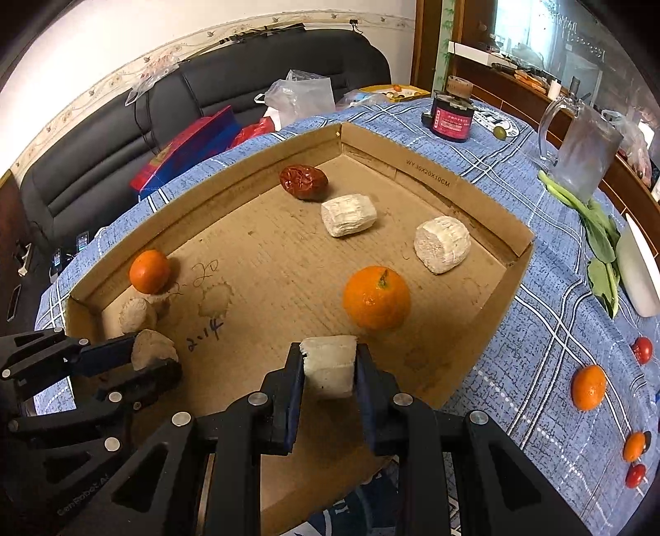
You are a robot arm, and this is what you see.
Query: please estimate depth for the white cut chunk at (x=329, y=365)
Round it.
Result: 0.11 metres from the camera.
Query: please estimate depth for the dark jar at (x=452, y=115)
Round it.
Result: 0.24 metres from the camera.
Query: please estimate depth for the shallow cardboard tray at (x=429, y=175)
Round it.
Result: 0.18 metres from the camera.
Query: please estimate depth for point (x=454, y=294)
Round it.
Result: 0.15 metres from the camera.
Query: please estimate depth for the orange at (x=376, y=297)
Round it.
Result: 0.12 metres from the camera.
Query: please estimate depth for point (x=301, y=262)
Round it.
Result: 0.17 metres from the camera.
